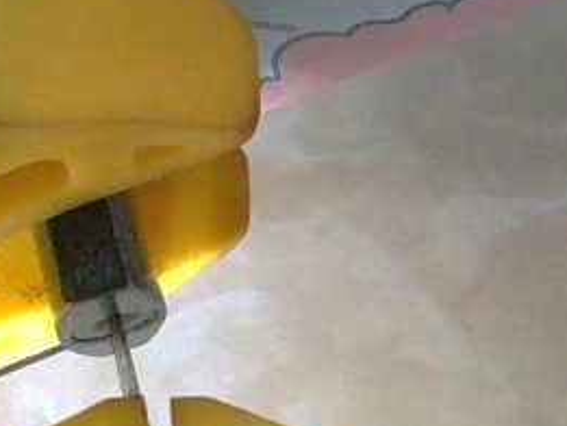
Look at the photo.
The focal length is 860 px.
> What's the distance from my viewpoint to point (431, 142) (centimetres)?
15.7 centimetres.
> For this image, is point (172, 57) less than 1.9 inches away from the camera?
no
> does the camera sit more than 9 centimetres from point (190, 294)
yes
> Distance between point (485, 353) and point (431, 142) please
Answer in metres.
Best guess: 0.038 metres.
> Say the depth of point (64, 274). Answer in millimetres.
Roughly 94 millimetres.
